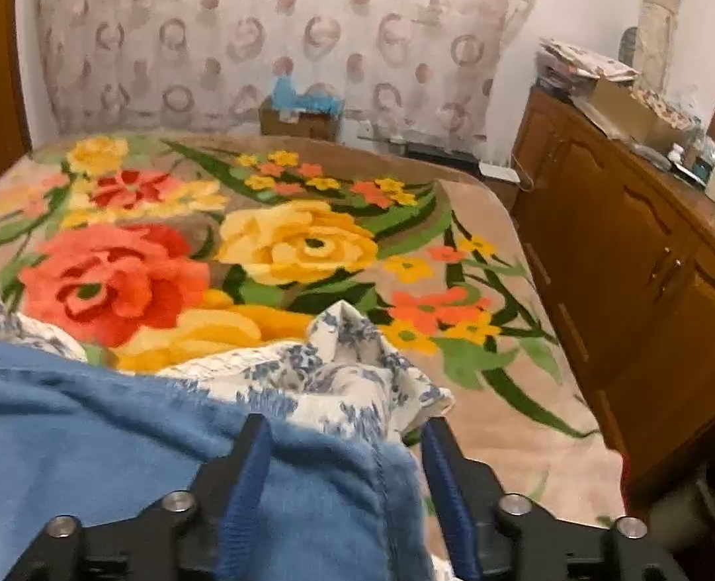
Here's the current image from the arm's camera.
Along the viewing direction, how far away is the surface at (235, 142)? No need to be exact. 110 cm
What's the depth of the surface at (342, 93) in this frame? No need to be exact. 166 cm
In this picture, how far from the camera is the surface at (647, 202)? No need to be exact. 95 cm
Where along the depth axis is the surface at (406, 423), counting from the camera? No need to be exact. 47 cm
